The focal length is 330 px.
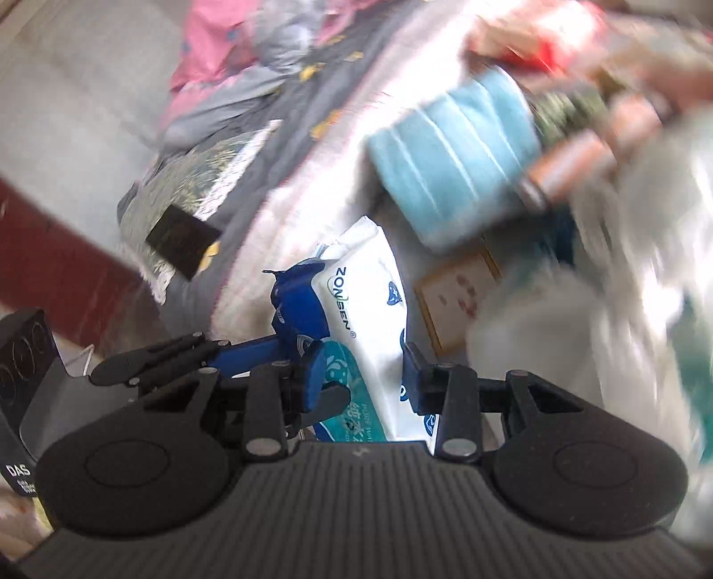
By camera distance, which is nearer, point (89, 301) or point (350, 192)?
point (350, 192)

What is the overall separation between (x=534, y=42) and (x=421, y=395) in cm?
39.9

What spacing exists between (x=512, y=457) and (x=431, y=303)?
217 millimetres

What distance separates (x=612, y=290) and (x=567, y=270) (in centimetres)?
5.4

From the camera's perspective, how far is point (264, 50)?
71.0 cm

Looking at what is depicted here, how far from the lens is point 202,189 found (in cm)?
47.8

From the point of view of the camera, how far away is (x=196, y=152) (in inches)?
34.90

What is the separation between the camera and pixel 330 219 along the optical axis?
0.298m

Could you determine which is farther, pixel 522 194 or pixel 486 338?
pixel 522 194

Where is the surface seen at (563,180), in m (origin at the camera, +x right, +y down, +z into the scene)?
(0.130, -0.060, 0.182)

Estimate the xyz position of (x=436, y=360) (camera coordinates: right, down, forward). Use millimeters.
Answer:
(55, 66, 241)

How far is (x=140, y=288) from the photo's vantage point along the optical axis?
206.6cm

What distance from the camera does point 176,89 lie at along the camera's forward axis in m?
1.077

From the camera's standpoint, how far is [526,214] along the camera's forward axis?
0.814 feet

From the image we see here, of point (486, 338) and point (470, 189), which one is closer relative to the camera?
point (486, 338)

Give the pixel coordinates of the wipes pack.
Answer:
(369, 303)

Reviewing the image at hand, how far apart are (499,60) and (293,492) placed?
1.593 ft

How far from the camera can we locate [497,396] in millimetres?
82
